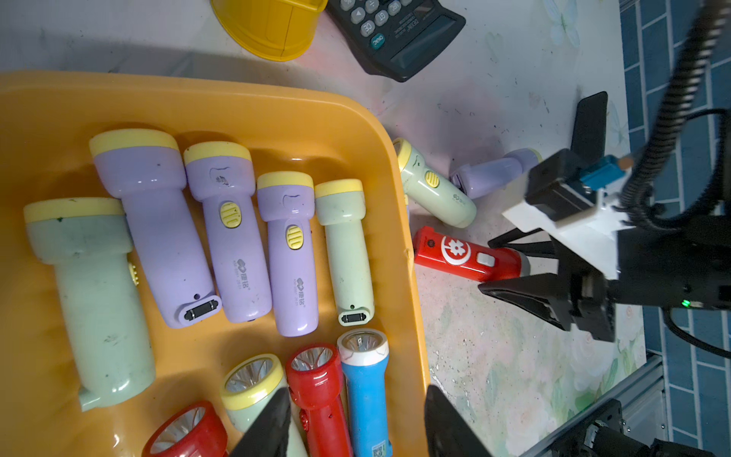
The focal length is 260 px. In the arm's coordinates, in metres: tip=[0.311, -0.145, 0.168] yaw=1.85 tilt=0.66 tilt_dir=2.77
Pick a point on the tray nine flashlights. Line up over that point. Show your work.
Tray nine flashlights: pixel (175, 347)
Going straight down, the gripper lands at: (294, 320)
Offset right in the picture: about -0.083 m
Offset up in the picture: about -0.019 m
Picture right, in the arm's axes = (cos(yaw), sin(yaw)) = (cos(1.85), sin(1.85)) = (-0.276, 0.961)
Picture up, in the arm's axes = (-sin(yaw), cos(yaw)) = (-0.961, -0.276)
Move = offset right * picture right + offset up * picture up = -0.083 * (-0.276, 0.961) + (-0.019) * (-0.961, -0.276) = (0.041, -0.075) m
Goal = tip + move = (0.311, -0.145) + (0.041, -0.075) = (0.352, -0.220) m
Length of the move = sqrt(0.041^2 + (-0.075)^2) = 0.085 m
Lined up before moving (within 0.02 m)? 0.085 >= 0.02, so no
